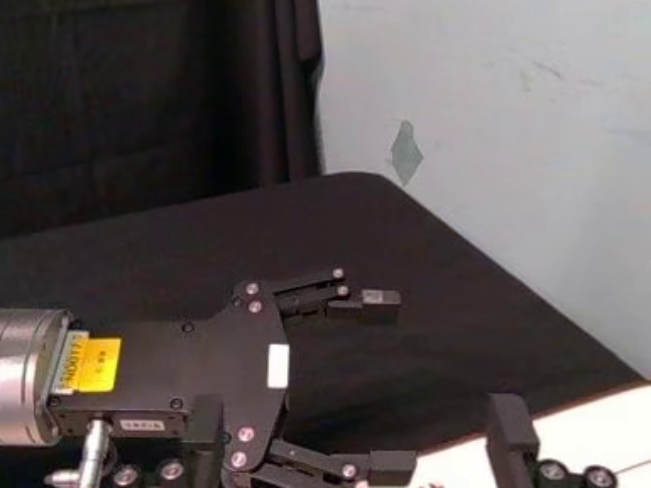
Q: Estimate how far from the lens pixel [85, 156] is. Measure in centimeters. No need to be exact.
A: around 86 centimeters
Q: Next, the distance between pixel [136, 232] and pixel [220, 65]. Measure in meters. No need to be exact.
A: around 0.32 meters
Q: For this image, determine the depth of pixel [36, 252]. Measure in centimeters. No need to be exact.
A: around 66 centimeters
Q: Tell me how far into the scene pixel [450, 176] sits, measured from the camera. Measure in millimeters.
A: around 648 millimeters
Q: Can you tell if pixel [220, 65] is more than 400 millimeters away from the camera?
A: yes
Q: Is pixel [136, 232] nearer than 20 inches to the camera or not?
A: no
